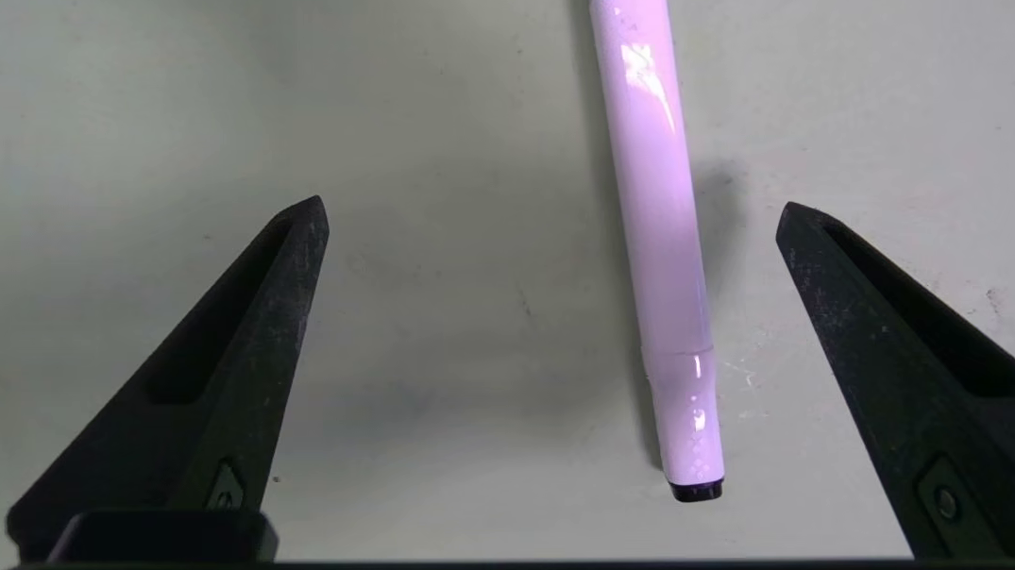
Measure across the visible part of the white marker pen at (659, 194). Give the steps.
Real span ≈ 1.6 cm
Endpoints: (620, 200), (693, 189)
Span in pixels = √((693 − 620)² + (200 − 189)²) = 74 px
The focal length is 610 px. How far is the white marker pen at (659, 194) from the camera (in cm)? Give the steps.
Depth = focal length × real span / span in pixels = 610 × 1.6 / 74 = 13.2 cm
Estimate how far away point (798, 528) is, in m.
0.154
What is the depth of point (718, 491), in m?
0.141
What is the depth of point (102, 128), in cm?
14.8
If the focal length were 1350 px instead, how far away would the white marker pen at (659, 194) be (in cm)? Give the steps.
Depth = focal length × real span / span in pixels = 1350 × 1.6 / 74 = 29.2 cm
